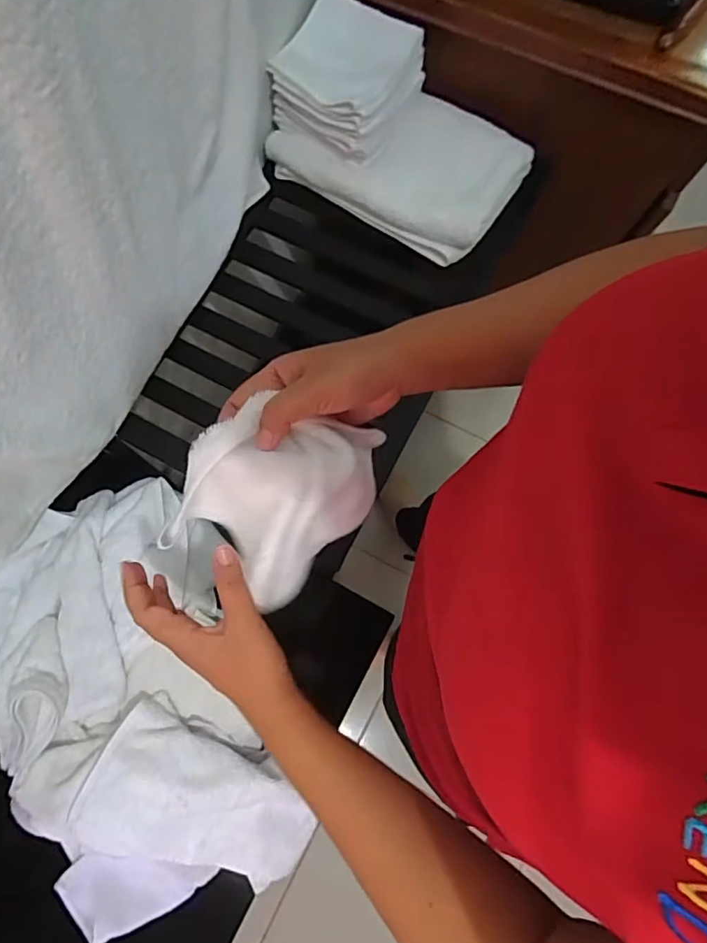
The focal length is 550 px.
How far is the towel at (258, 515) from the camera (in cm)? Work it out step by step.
Edge pixels: (377, 429), (258, 610)
True size ~ 15.5 cm
Size in the image = sqrt((377 - 258)**2 + (610 - 429)**2) = 217 px
Depth = focal length * true size / size in the image = 550 * 15.5 / 217 = 39.3 cm
